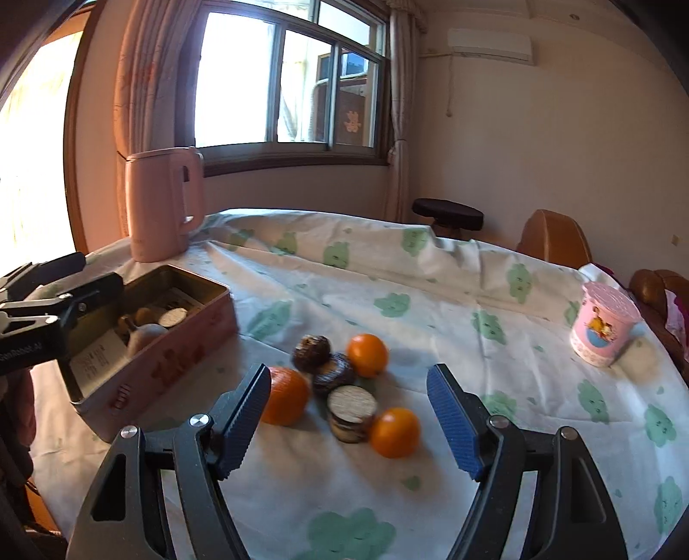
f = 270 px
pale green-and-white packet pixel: Not in view.
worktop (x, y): (495,302)
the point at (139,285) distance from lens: 10.4 inches.
